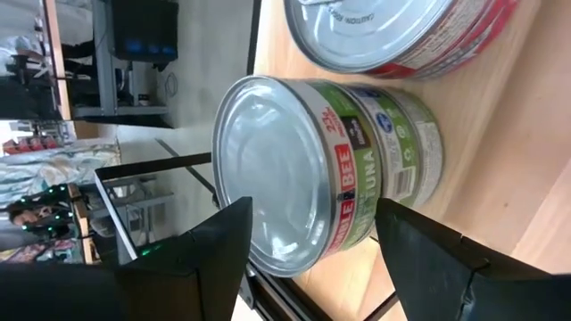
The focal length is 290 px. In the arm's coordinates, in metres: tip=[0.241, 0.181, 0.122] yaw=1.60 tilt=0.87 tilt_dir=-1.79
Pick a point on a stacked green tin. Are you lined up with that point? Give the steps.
Stacked green tin: at (357, 160)
Where the gripper would land if it went straight down: (314, 213)
Error right in the picture ≈ 0.013 m
Error up in the picture ≈ 0.021 m
Picture right, in the arm's axes = (cos(yaw), sin(yaw)) = (cos(1.60), sin(1.60)) = (-0.029, 1.000)
Picture up, in the arm's axes = (-sin(yaw), cos(yaw)) = (-1.000, -0.029)
Move = error right × picture right + error up × picture up = 0.013 × (-0.029, 1.000) + 0.021 × (-1.000, -0.029) = (-0.021, 0.012) m
Goal = tip + move = (0.241, 0.181) + (-0.021, 0.012) = (0.220, 0.193) m
Distance to move = √((-0.021)² + 0.012²) = 0.024 m
Lined up (within 0.02 m)? 0.024 ≥ 0.02, so no
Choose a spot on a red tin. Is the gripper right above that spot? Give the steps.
Red tin: at (401, 37)
Where the gripper would land if it went straight down: (314, 213)
Error right in the picture ≈ 0.018 m
Error up in the picture ≈ 0.064 m
Picture right, in the arm's axes = (cos(yaw), sin(yaw)) = (cos(1.60), sin(1.60)) = (-0.029, 1.000)
Picture up, in the arm's axes = (-sin(yaw), cos(yaw)) = (-1.000, -0.029)
Move = error right × picture right + error up × picture up = 0.018 × (-0.029, 1.000) + 0.064 × (-1.000, -0.029) = (-0.065, 0.016) m
Goal = tip + move = (0.241, 0.181) + (-0.065, 0.016) = (0.176, 0.197) m
Distance to move = √((-0.065)² + 0.016²) = 0.067 m
Lined up (within 0.02 m)? 0.067 ≥ 0.02, so no
